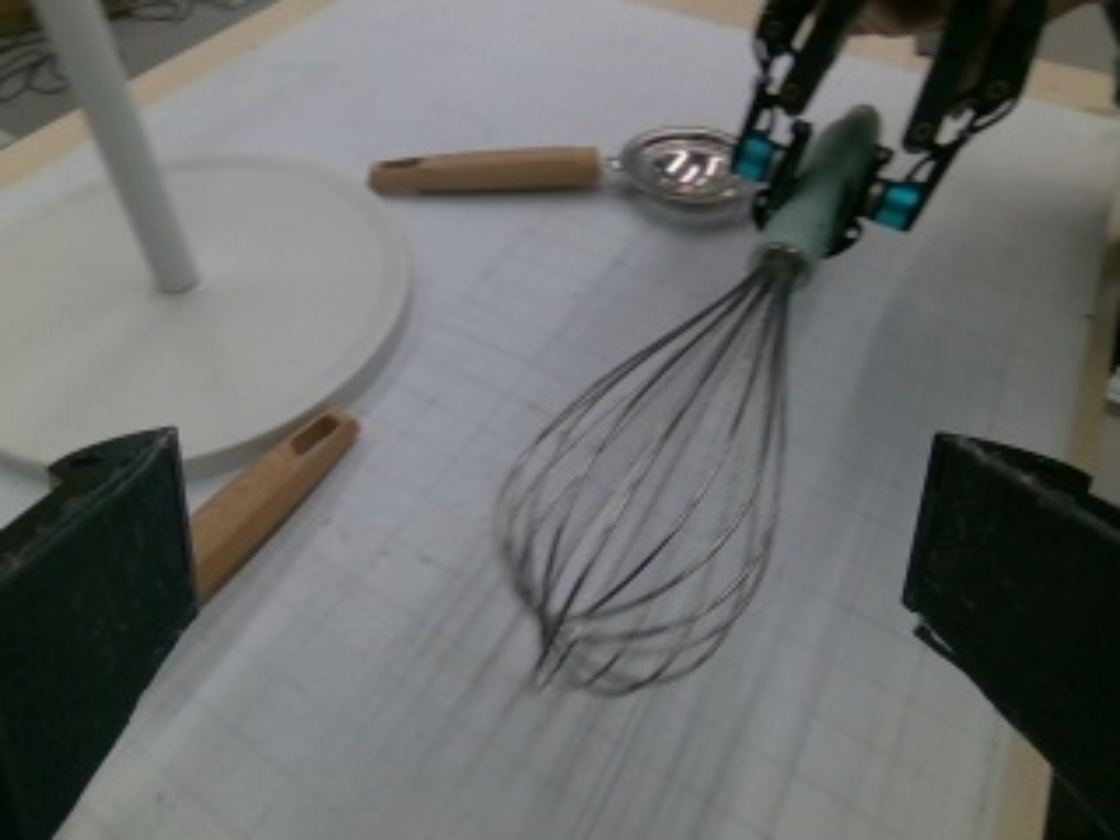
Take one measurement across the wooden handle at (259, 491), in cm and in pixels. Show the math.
Real size: about 2.2 cm
Edge pixels: (242, 474), (286, 519)
Size in pixels = sqrt((286 - 242)^2 + (519 - 474)^2) = 63 px
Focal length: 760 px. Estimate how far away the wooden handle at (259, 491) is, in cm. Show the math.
Distance = focal length * real size / size in pixels = 760 * 2.2 / 63 = 26.5 cm
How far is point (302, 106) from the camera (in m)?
0.46
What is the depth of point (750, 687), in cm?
23.1
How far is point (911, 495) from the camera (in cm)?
27.5
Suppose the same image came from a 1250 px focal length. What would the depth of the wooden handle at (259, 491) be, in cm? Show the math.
Distance = focal length * real size / size in pixels = 1250 * 2.2 / 63 = 43.7 cm
